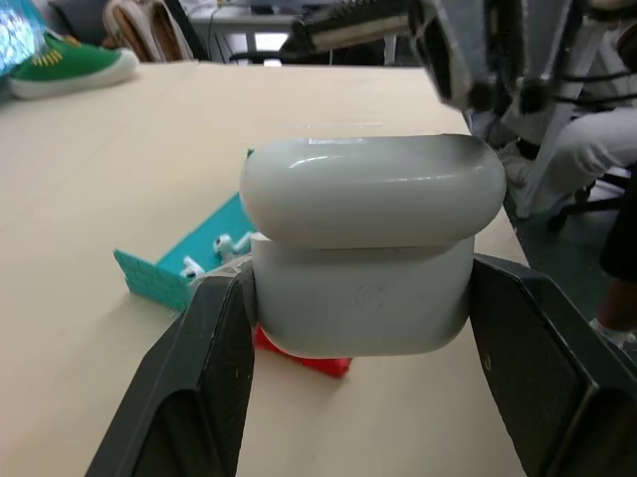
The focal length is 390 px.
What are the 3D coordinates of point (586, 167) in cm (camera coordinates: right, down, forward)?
(86.8, -24.7, 124.6)

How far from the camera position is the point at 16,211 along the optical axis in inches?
13.17

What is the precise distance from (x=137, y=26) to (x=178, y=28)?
154mm

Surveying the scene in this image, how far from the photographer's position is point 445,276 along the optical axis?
8.4 cm

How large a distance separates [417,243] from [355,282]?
16mm

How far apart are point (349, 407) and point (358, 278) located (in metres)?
0.127

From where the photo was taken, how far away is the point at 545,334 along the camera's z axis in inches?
2.51

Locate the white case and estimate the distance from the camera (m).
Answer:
[368, 252], 0.083 m

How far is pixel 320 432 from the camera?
0.179 m

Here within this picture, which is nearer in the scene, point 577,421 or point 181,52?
point 577,421

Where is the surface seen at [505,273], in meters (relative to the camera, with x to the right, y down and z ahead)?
(0.037, 0.006, 0.078)

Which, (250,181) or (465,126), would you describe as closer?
(250,181)

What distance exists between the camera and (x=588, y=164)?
4.039ft

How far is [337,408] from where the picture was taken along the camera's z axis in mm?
188

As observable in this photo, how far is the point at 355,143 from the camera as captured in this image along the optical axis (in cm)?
7.6

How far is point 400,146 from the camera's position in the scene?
0.076 m

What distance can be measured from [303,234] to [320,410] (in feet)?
0.458

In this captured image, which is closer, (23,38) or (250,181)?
(250,181)
